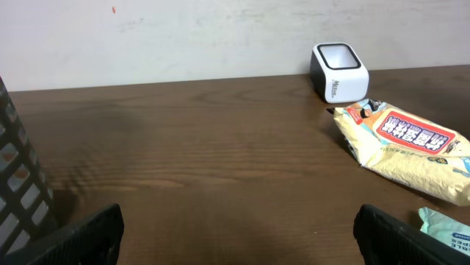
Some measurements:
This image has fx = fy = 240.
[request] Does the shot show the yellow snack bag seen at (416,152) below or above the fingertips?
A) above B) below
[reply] A
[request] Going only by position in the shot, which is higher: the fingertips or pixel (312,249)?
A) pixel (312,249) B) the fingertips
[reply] B
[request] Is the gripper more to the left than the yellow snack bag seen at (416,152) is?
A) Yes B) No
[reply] A
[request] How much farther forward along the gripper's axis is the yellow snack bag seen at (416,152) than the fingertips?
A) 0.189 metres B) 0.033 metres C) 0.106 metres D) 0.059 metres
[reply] A
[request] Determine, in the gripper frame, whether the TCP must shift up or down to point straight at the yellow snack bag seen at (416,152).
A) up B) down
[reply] B
